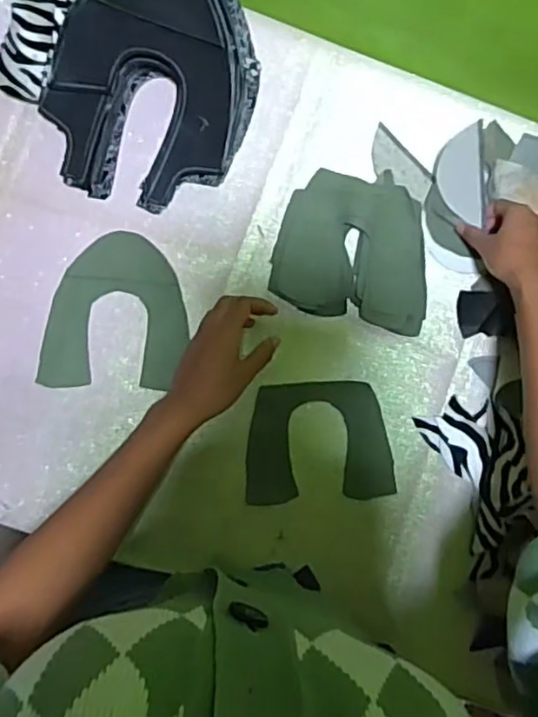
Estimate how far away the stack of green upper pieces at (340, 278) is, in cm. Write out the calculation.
Edges: (326, 169), (326, 317)
True size ≈ 15.6 cm
Size in pixels = 317 - 169 = 148 px
Focal length ≈ 620 px
Distance = focal length · true size / size in pixels = 620 · 15.6 / 148 = 65.4 cm
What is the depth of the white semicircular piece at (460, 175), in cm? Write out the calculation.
Edges: (476, 121), (481, 229)
True size ≈ 11.3 cm
Size in pixels = √((481 - 476)² + (229 - 121)²) = 108 px
Distance = focal length · true size / size in pixels = 620 · 11.3 / 108 = 64.9 cm
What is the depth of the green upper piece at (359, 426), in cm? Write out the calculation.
Edges: (245, 453), (392, 453)
True size ≈ 15.5 cm
Size in pixels = 392 - 245 = 147 px
Distance = focal length · true size / size in pixels = 620 · 15.5 / 147 = 65.4 cm
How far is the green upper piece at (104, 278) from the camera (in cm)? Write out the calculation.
Edges: (140, 234), (140, 387)
True size ≈ 16.1 cm
Size in pixels = 387 - 234 = 153 px
Distance = focal length · true size / size in pixels = 620 · 16.1 / 153 = 65.2 cm
